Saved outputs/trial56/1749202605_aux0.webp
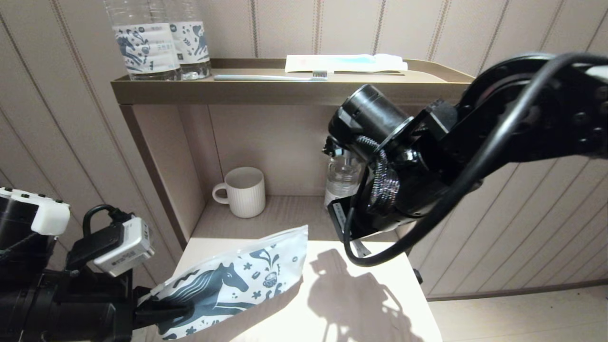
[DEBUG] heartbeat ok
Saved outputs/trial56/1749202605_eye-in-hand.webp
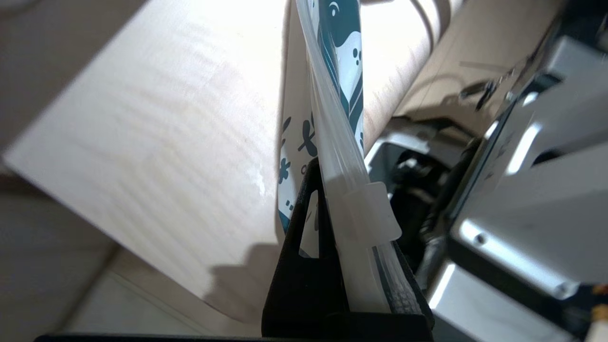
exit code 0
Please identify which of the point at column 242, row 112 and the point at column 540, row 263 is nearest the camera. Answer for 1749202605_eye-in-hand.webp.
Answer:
the point at column 242, row 112
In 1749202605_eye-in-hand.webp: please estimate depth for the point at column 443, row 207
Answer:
approx. 0.432 m
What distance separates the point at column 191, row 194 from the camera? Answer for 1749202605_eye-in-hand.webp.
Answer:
approx. 0.213 m
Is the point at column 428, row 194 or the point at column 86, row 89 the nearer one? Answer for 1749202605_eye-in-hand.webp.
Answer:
the point at column 86, row 89
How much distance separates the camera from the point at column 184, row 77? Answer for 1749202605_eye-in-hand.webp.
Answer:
approx. 0.227 m
